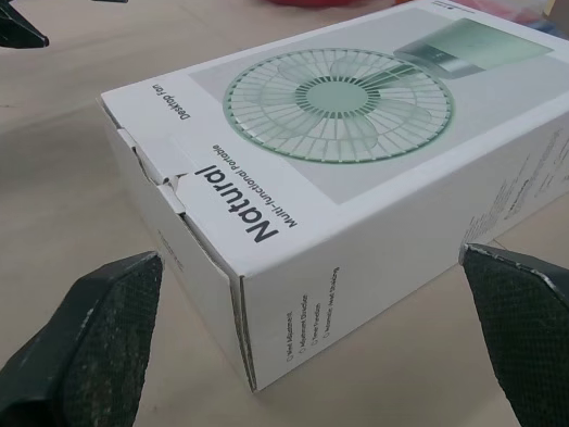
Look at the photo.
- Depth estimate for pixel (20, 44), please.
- 0.239 m
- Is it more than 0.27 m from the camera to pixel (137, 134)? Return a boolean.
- false
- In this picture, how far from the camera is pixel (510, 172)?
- 0.200 m
